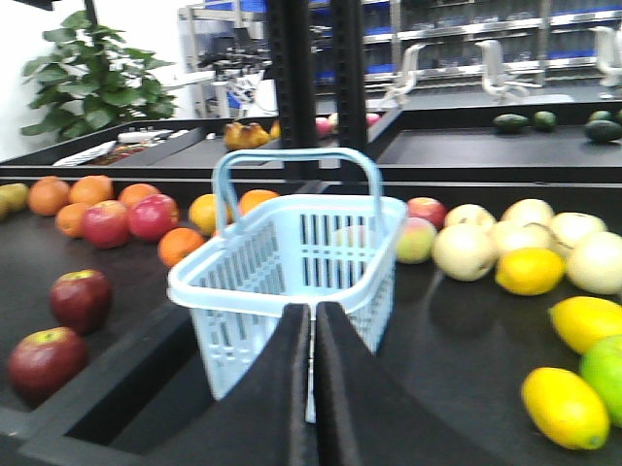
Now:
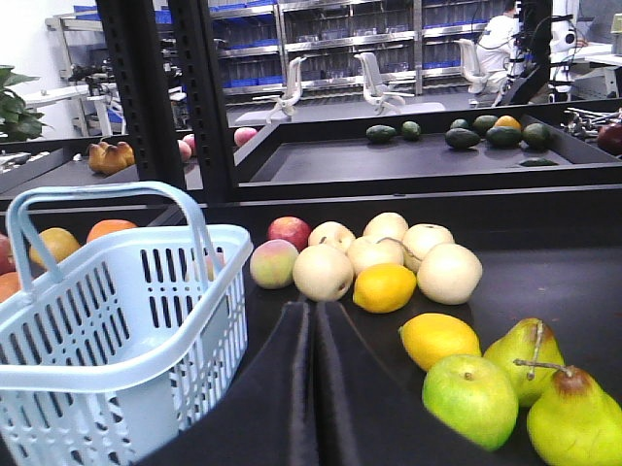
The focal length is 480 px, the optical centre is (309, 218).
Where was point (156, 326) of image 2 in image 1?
[307, 284]
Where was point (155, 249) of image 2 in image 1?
[313, 215]
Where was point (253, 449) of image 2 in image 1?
on the gripper
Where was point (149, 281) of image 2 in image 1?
[304, 243]
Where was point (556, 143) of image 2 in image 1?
out of view
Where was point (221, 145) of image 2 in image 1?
[360, 126]
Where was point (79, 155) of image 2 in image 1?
[213, 134]
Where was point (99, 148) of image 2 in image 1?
[234, 128]
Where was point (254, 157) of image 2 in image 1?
[379, 141]
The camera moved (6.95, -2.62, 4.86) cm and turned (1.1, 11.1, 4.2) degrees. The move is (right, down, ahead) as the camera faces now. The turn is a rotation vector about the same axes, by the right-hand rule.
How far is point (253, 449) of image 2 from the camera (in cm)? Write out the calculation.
Same point in image 1: it moves with the camera, so can't triangulate
Estimated depth ≈ 6.0 cm
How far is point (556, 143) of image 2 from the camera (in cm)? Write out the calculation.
Same point in image 1: out of view, so can't triangulate
Estimated depth ≈ 127.4 cm
